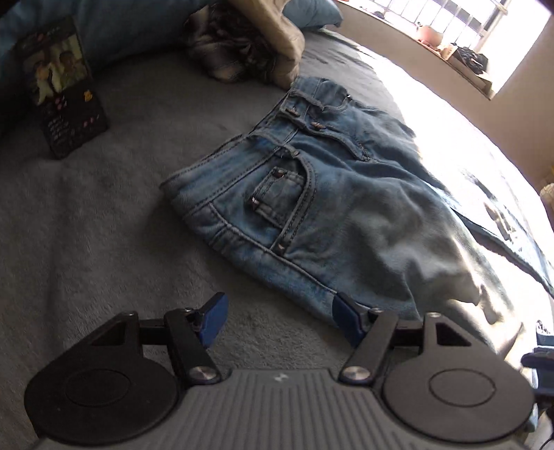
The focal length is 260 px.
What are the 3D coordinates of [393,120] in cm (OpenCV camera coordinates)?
(19.0, -17.5, 37.3)

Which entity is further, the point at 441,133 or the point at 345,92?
the point at 441,133

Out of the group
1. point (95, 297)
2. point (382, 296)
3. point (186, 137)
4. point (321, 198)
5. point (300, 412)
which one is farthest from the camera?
point (186, 137)

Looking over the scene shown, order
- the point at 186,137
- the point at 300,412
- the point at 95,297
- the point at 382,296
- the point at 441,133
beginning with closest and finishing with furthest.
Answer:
the point at 300,412
the point at 95,297
the point at 382,296
the point at 186,137
the point at 441,133

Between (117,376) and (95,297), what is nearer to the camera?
(117,376)

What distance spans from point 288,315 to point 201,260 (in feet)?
0.239

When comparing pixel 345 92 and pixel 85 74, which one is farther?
pixel 345 92

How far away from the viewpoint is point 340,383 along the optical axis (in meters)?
0.053

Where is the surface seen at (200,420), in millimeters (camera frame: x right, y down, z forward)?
(-16, 40, 40)

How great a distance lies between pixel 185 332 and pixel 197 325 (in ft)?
0.042

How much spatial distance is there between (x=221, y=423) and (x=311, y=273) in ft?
0.487

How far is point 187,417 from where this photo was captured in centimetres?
4.0

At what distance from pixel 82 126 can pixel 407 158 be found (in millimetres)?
393

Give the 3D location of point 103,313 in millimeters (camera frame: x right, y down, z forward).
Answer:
(-112, 56, 133)

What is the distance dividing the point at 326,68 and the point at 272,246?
470 mm

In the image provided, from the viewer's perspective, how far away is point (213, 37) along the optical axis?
11.62 inches

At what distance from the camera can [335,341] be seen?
175 mm

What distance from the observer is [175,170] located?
208 millimetres

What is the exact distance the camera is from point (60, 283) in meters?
0.129

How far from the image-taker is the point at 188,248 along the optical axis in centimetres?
17.8

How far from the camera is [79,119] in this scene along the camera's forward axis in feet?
0.644

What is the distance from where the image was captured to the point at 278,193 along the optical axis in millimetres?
206

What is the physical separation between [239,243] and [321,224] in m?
0.065
